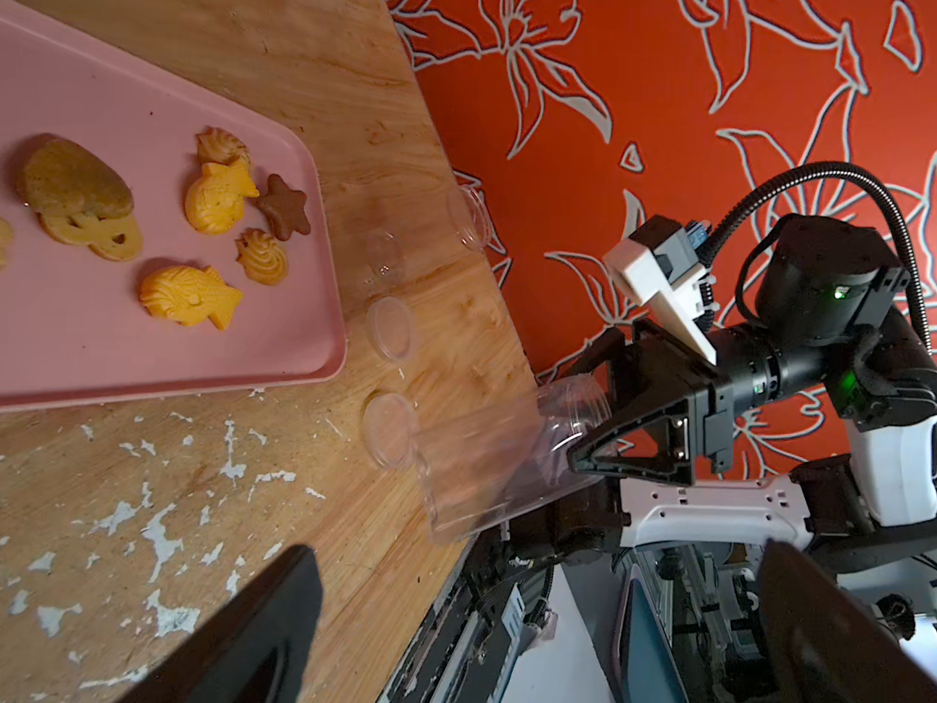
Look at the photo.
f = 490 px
[request] How far are you from the brown star? Measure from the fingertips. Measure in inches. Answer in JSON.
[reply] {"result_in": 15.3}
[request] Distance the end effector must still advance to draw level with the orange fish near <184, 294> (inches)? Answer in JSON.
[reply] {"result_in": 8.5}
[request] Align with the orange fish near <184, 294>: left or right? Answer in JSON.
[reply] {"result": "left"}
